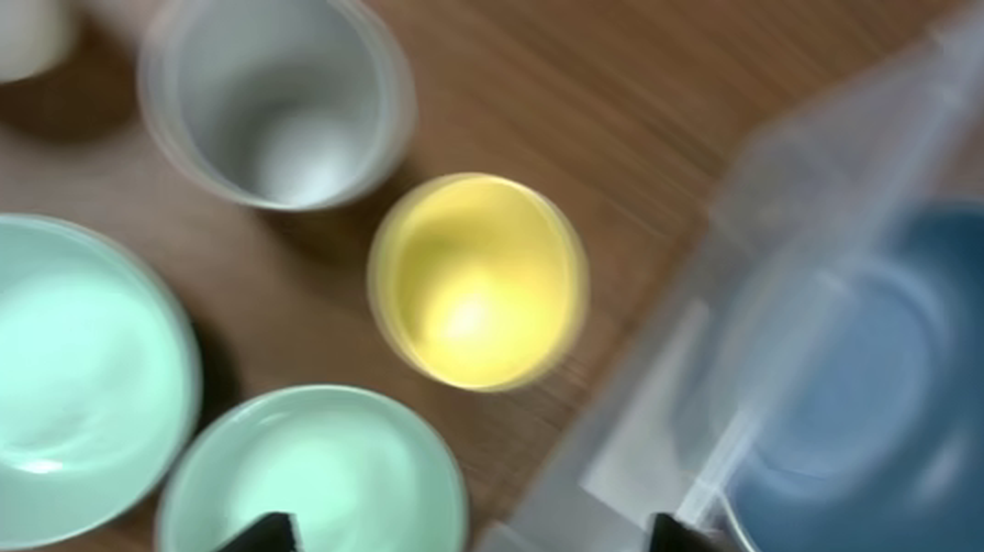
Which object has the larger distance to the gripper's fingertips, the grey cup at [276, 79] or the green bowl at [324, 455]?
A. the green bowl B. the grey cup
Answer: B
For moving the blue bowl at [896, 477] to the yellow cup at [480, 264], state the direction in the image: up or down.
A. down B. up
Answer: B
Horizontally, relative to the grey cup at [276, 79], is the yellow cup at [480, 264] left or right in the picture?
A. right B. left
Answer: A
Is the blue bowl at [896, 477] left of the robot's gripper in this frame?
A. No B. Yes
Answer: A
